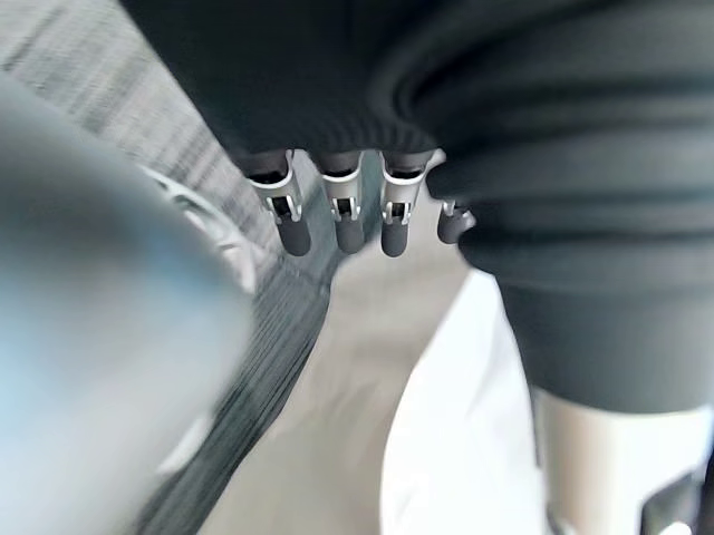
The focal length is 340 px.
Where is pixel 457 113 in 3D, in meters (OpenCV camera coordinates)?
(0.016, -0.029, 0.059)

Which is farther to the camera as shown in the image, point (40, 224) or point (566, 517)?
point (40, 224)

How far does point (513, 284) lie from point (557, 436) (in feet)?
0.145

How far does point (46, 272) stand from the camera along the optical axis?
136 millimetres

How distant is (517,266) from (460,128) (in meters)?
0.028

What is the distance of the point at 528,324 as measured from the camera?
74mm

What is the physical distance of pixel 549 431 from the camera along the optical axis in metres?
0.087

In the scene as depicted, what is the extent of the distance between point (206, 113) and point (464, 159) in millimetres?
61

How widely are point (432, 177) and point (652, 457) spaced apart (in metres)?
0.082

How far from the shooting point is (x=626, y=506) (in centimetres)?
8.3

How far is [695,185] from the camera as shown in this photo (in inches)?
1.94

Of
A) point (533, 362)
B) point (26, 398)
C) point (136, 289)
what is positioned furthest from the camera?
point (136, 289)

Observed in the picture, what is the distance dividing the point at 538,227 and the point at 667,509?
0.091m

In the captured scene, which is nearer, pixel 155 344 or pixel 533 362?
pixel 533 362

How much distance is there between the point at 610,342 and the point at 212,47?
92 millimetres

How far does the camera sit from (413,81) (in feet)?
0.196

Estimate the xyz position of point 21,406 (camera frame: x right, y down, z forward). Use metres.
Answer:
(-0.113, 0.042, 0.110)

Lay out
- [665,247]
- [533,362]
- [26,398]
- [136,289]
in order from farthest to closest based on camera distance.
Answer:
[136,289]
[26,398]
[533,362]
[665,247]

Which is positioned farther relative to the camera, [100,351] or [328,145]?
[100,351]

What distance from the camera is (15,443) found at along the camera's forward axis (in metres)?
0.107

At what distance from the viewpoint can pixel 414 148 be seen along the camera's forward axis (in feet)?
0.270

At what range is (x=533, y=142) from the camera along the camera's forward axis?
0.176ft

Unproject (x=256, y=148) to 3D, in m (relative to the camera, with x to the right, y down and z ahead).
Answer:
(-0.029, -0.035, 0.090)
